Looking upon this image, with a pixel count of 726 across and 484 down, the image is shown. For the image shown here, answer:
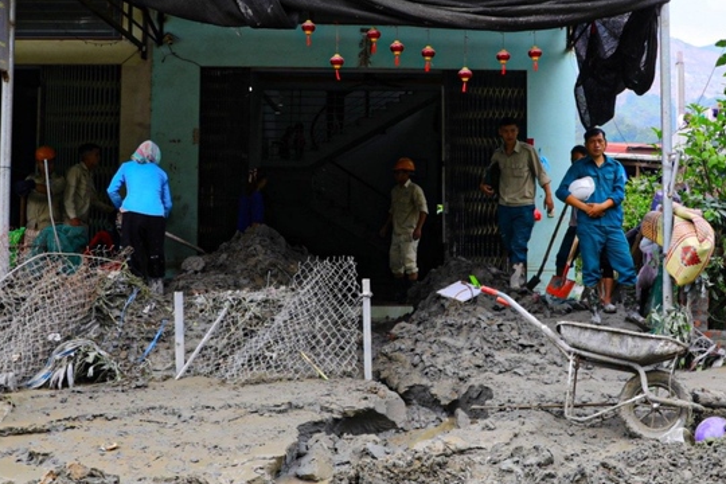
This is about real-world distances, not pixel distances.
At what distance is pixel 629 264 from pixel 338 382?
10.8ft

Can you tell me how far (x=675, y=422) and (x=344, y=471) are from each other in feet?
6.64

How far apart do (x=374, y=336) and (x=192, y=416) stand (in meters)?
2.94

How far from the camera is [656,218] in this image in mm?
7645

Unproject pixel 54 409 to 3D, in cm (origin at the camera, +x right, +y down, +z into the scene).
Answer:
(-202, 110, 613)

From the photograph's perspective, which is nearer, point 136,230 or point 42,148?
point 136,230

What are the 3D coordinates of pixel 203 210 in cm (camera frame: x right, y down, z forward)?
(-191, -39, 1093)

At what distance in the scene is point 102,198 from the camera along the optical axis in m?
10.8

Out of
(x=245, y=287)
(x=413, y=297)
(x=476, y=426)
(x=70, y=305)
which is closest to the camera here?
(x=476, y=426)

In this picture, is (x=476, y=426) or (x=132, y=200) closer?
(x=476, y=426)

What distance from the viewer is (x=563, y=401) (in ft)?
19.4

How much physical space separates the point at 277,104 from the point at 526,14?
8218mm

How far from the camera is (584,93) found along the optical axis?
381 inches

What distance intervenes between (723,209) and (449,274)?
9.62ft

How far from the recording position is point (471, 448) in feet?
16.9

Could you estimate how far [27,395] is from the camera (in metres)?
6.53

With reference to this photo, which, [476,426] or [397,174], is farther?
[397,174]

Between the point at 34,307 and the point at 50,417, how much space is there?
1.26m

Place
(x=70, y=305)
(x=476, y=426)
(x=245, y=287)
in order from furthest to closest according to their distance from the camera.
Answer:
(x=245, y=287) → (x=70, y=305) → (x=476, y=426)

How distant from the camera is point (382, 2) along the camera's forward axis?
7.30 m

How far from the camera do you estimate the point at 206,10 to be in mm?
7427

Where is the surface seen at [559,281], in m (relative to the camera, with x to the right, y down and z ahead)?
(2.12, 0.43, 9.46)

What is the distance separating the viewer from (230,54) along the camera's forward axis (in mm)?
10913
